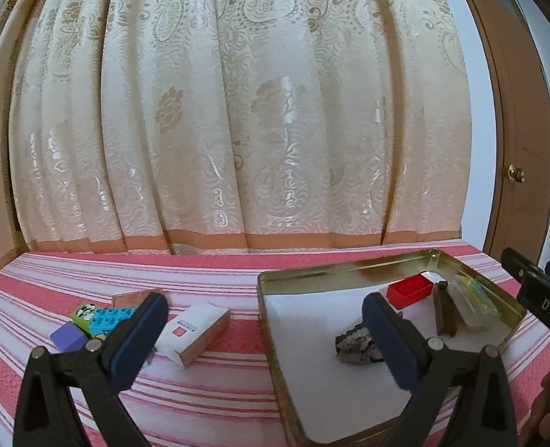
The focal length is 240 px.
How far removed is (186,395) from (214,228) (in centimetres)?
29.2

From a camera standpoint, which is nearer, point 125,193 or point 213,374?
point 213,374

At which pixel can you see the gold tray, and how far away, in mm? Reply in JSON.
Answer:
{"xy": [347, 269], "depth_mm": 288}

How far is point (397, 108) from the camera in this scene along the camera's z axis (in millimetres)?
349

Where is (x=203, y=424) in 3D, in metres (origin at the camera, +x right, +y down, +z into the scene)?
(-0.052, 0.153, 0.122)

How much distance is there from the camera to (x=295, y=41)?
11.57 inches

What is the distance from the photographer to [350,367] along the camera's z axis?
0.577 feet

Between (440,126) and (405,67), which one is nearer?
(405,67)

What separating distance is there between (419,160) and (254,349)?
0.42 meters

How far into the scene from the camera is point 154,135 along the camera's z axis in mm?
371

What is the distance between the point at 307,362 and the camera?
7.33 inches

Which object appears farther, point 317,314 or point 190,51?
point 190,51

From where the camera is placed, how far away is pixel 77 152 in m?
0.31

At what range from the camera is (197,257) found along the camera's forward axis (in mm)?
401

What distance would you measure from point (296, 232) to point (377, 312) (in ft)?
1.10

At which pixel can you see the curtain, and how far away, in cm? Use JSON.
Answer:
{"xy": [232, 118], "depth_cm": 36.0}

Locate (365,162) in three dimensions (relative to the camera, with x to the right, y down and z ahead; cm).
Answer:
(16.3, -11.0, 38.8)

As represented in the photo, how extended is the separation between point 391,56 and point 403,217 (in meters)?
0.33

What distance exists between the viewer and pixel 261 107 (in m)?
0.35
